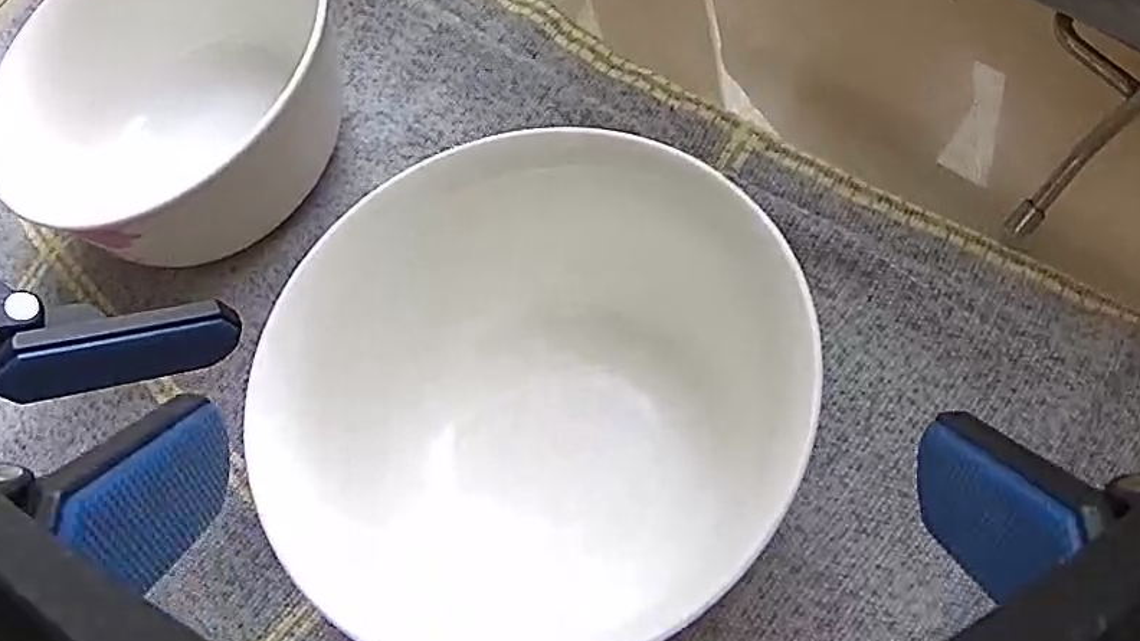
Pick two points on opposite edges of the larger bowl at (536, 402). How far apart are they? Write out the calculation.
Real size: about 11.1 cm
Edges: (324, 615), (745, 193)
Size in pixels = sqrt((745 - 324)^2 + (615 - 193)^2) = 596 px
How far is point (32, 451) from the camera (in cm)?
26.3
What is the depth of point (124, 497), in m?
0.10
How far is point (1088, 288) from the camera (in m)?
0.23
